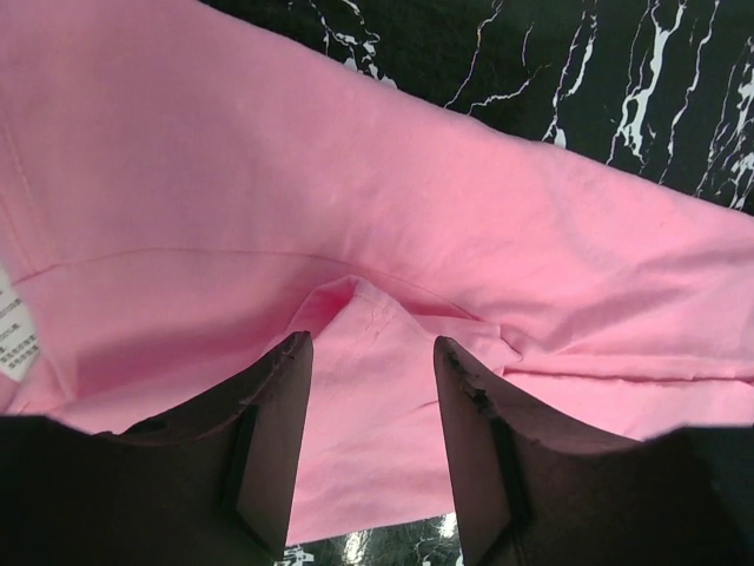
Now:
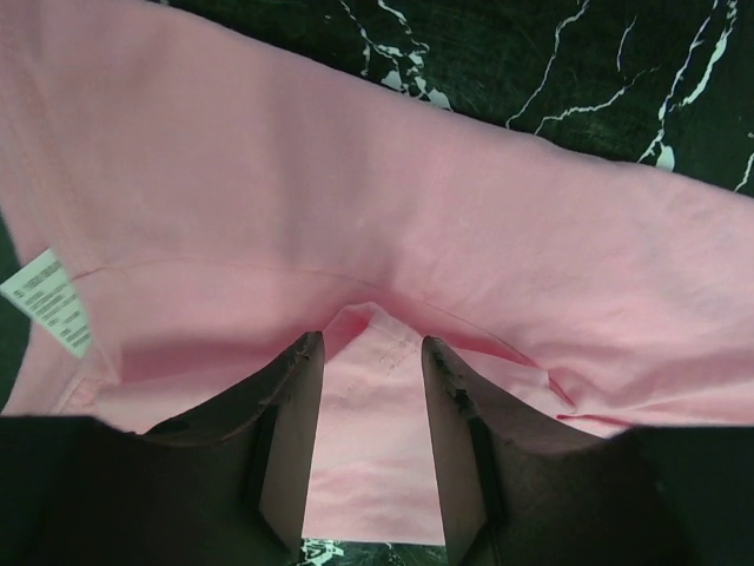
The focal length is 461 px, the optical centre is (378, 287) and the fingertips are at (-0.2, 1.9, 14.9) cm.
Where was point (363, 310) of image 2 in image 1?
[340, 285]
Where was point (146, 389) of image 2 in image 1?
[105, 402]
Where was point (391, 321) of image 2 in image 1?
[373, 290]
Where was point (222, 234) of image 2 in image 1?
[191, 219]
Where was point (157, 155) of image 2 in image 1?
[123, 135]
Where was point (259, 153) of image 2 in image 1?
[231, 134]
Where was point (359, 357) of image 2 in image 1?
[347, 328]
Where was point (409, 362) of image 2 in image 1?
[391, 328]
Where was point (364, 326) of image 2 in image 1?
[349, 296]
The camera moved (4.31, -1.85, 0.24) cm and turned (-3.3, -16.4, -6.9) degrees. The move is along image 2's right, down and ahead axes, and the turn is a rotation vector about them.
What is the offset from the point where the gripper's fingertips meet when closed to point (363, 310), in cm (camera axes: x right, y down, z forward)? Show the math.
Match in image 1: (340, 285)
Lens distortion: small
With the camera's turn undone = (340, 285) rotated by (3.3, 16.4, 6.9) degrees = (475, 261)
Parallax in x = 475 - 363 = 112 px
Pixels from centre = 475 - 378 = 97 px
Depth = (focal length * move right - pixels from centre * move ahead) / parallax = (461 * 4.31 - 97 * 0.24) / 112 = (1986.91 - 23.28) / 112 = 1963.63 / 112 = 17.5 cm
Right of the camera = (x - centre x) * depth / focal length = (363 - 378) * 17.5 / 461 = -0.6 cm
Down from the camera = (y - centre y) * depth / focal length = (310 - 287) * 17.5 / 461 = 0.9 cm
From the fingertips = (right, down, depth) - fingertips = (-0.6, 0.9, 17.5) - (-0.2, 1.9, 14.9) = (-0.4, -1.0, 2.6) cm
Is that point where the fingertips would close? no
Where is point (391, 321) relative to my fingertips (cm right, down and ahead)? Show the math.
Match in image 1: (373, 290)
Lens distortion: small
With the camera's turn undone = (373, 290) rotated by (3.3, 16.4, 6.9) degrees = (509, 270)
Parallax in x = 509 - 391 = 118 px
Pixels from centre = 509 - 378 = 131 px
Depth = (focal length * move right - pixels from centre * move ahead) / parallax = (461 * 4.31 - 131 * 0.24) / 118 = (1986.91 - 31.44) / 118 = 1955.47 / 118 = 16.6 cm
Right of the camera = (x - centre x) * depth / focal length = (391 - 378) * 16.6 / 461 = 0.5 cm
Down from the camera = (y - centre y) * depth / focal length = (321 - 287) * 16.6 / 461 = 1.2 cm
From the fingertips = (right, down, depth) - fingertips = (0.5, 1.2, 16.6) - (-0.2, 1.9, 14.9) = (0.7, -0.7, 1.7) cm
Is that point where the fingertips would close? no
